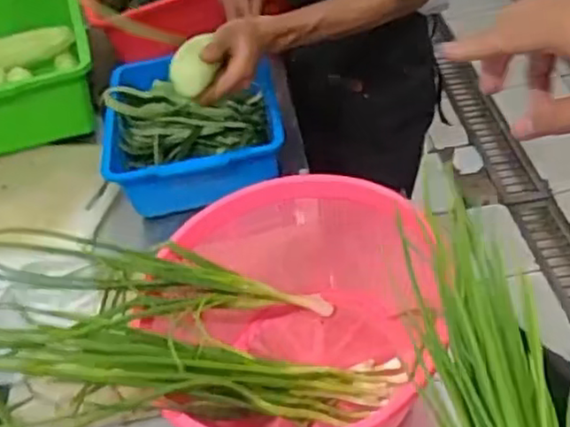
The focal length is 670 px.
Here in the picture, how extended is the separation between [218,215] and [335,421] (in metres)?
0.231

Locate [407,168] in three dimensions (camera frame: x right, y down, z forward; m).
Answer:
(0.220, -0.081, 1.183)

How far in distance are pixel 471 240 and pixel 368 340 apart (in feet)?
0.989

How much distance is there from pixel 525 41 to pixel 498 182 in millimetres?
1847

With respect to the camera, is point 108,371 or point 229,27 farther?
point 229,27

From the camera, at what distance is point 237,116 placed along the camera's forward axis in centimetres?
103.9

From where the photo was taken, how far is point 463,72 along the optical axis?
2.119 metres

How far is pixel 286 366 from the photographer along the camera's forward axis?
63.9 cm

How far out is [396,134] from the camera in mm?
1154

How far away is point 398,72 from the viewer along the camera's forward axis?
1093mm

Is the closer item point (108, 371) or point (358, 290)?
point (108, 371)

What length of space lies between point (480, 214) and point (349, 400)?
4.776 ft

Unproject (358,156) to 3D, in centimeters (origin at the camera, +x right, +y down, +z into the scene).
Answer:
(13.1, -10.0, 117.2)

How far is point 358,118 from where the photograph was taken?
1133 mm

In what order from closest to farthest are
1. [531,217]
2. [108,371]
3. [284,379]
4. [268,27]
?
[108,371] → [284,379] → [268,27] → [531,217]

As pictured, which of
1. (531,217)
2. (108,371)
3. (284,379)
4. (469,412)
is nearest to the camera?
(469,412)

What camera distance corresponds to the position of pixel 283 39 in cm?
85.8

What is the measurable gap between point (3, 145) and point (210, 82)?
0.478m

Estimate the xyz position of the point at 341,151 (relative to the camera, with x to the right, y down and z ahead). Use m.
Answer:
(0.099, -0.108, 1.162)

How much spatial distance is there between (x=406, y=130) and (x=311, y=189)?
19.95 inches

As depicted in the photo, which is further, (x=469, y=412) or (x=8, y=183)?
(x=8, y=183)

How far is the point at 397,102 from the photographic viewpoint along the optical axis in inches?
44.35

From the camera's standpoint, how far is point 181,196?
3.092 feet
